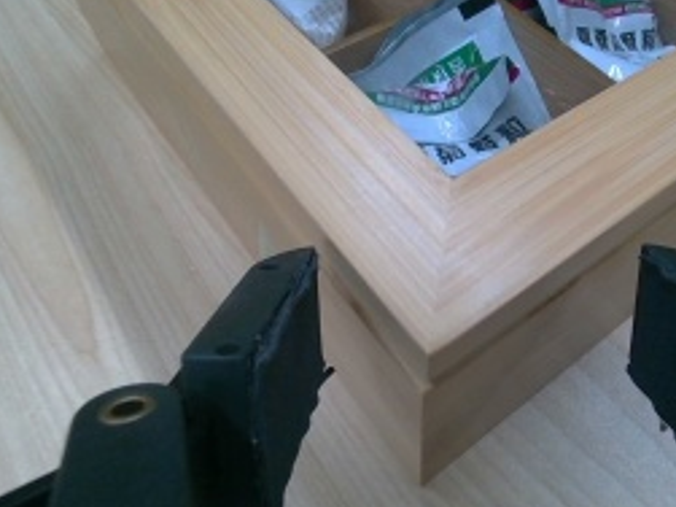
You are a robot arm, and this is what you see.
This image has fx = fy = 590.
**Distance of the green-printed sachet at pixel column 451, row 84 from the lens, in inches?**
5.7 inches

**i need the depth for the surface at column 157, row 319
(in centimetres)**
19.6 centimetres

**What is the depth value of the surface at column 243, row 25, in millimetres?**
120 millimetres

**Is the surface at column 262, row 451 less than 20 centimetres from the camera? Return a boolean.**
true

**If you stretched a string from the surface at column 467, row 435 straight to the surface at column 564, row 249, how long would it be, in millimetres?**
67 millimetres

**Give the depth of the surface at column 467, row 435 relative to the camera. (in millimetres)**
147 millimetres

